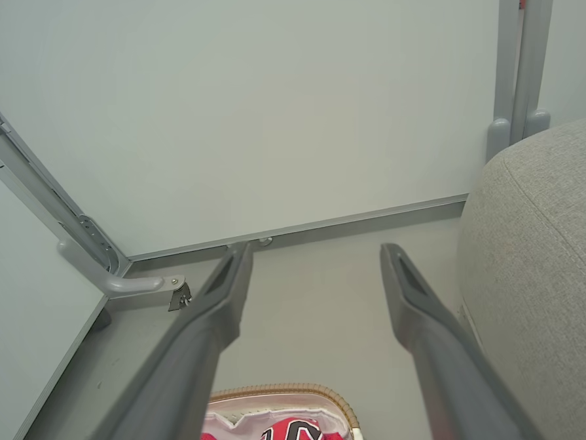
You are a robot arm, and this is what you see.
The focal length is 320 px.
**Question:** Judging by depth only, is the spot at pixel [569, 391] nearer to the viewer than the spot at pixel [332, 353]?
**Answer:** yes

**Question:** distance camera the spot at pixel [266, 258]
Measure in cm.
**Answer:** approx. 84 cm

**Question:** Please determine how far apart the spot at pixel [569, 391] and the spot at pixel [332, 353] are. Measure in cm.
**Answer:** approx. 40 cm

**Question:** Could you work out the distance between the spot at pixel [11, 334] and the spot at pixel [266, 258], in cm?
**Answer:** approx. 53 cm

